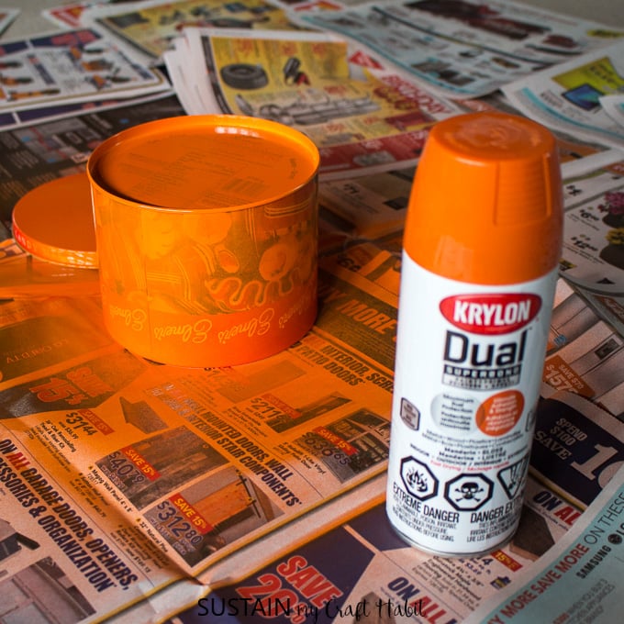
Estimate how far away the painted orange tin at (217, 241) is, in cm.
65.8
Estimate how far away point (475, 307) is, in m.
0.43
